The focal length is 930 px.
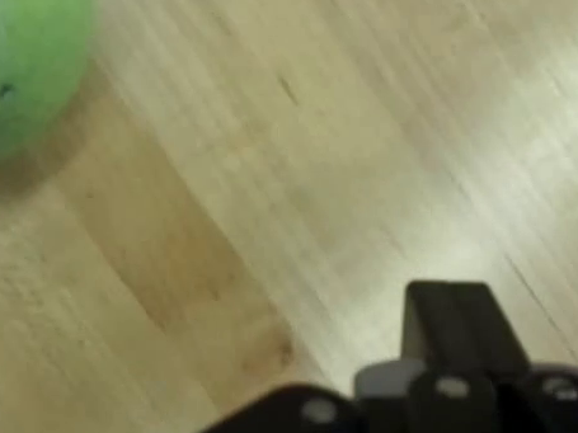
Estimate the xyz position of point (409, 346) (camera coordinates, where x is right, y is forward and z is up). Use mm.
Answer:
(20, 153, -21)

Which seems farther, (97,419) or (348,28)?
(348,28)

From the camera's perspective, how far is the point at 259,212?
0.753ft

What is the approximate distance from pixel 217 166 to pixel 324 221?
0.03 metres

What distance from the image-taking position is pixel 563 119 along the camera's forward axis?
253 millimetres

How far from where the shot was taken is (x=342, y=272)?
0.23m

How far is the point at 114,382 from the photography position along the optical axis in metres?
0.22

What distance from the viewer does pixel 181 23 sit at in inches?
8.93

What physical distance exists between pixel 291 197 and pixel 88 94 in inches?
2.15

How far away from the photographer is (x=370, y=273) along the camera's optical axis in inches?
9.30

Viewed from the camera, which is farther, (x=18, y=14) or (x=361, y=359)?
(x=361, y=359)

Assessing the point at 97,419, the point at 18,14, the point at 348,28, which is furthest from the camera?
the point at 348,28

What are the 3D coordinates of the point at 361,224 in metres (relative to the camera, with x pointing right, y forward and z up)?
(0.018, 0.236, -0.002)

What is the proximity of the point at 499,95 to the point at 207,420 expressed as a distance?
11.4 centimetres

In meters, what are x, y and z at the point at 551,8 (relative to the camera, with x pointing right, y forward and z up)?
(0.071, 0.253, 0.056)

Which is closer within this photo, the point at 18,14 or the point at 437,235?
the point at 18,14

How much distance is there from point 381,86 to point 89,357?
0.10 m

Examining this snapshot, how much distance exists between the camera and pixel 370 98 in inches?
9.39

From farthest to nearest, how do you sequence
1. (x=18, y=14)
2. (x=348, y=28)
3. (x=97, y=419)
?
(x=348, y=28) > (x=97, y=419) > (x=18, y=14)

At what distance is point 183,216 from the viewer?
22.5 cm

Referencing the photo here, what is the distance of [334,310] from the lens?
233 millimetres
